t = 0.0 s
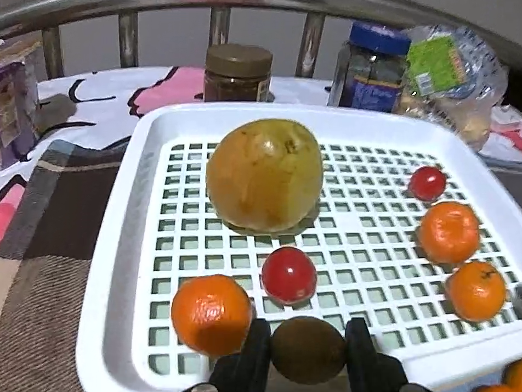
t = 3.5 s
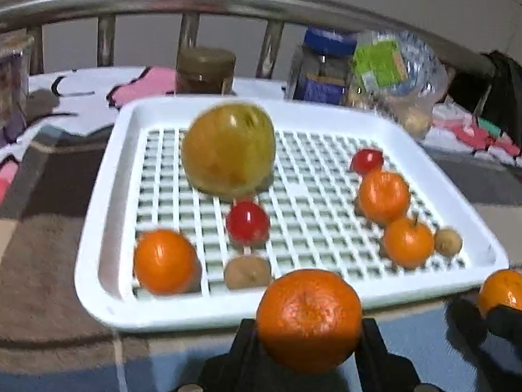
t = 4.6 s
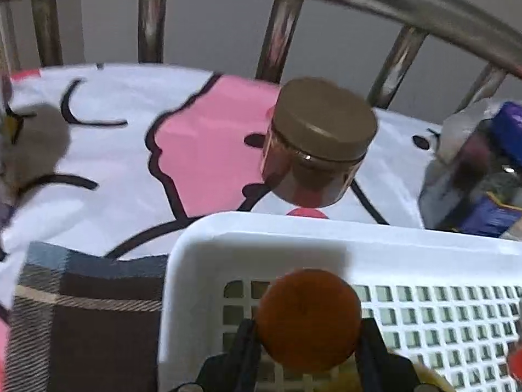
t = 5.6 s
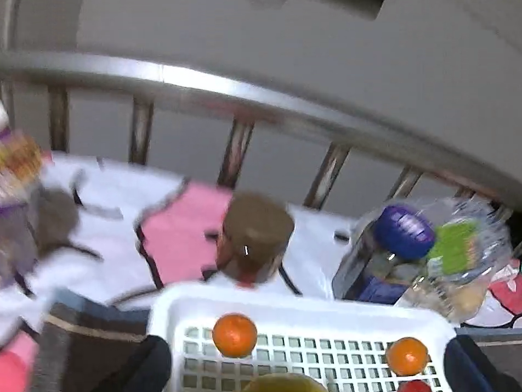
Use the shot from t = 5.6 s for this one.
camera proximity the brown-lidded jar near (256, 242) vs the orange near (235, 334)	orange
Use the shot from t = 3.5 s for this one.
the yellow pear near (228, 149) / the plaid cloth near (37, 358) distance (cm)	18
